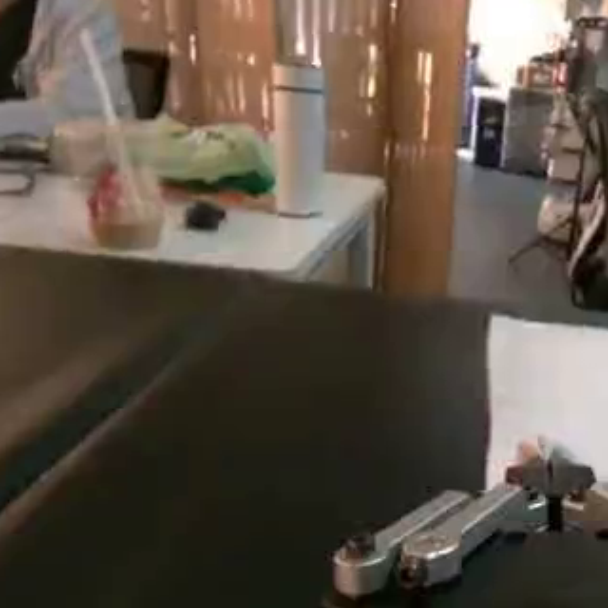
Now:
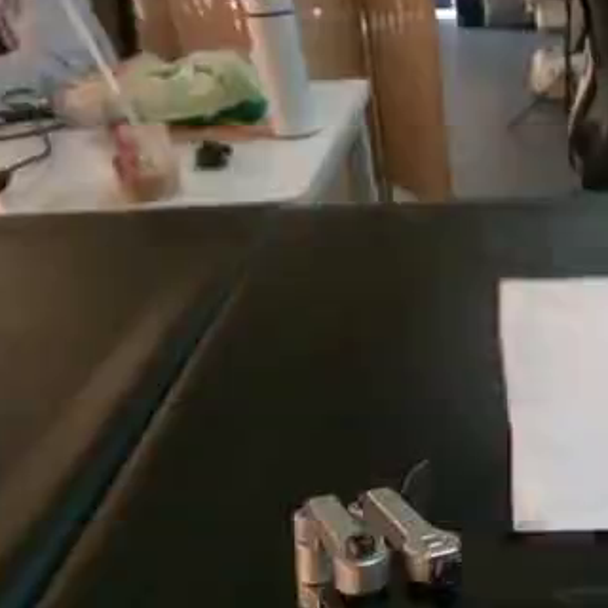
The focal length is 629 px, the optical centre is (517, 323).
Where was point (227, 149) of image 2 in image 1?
[220, 213]
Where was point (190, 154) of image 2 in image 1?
[180, 213]
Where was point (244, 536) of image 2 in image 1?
out of view
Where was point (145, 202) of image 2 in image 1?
[116, 249]
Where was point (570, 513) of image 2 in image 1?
out of view
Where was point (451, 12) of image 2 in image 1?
[469, 152]
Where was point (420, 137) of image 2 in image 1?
[423, 253]
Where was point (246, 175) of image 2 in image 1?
[234, 242]
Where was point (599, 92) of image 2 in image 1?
out of view
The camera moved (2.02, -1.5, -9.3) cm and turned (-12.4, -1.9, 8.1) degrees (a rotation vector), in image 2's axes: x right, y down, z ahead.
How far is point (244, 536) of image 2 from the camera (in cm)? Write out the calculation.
In image 1: out of view, so can't triangulate
Estimated depth ≈ 34.7 cm
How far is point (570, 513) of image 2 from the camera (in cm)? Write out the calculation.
In image 1: out of view, so can't triangulate
Estimated depth ≈ 35.0 cm
